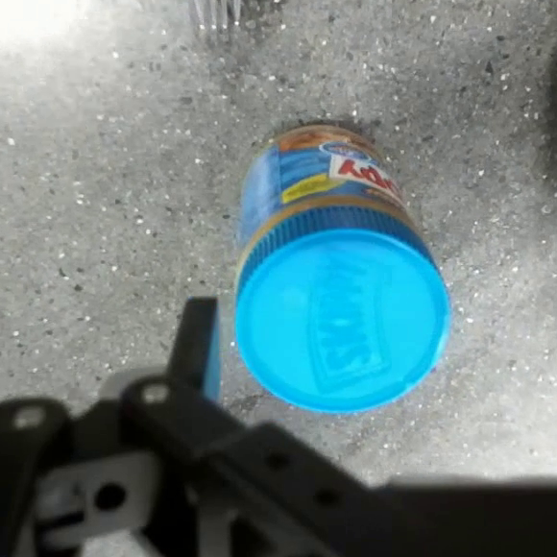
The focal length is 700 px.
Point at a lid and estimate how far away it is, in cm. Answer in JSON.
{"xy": [342, 318], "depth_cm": 22.7}
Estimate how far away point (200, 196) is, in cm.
34.5
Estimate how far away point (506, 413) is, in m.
0.401
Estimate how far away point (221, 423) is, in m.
0.105
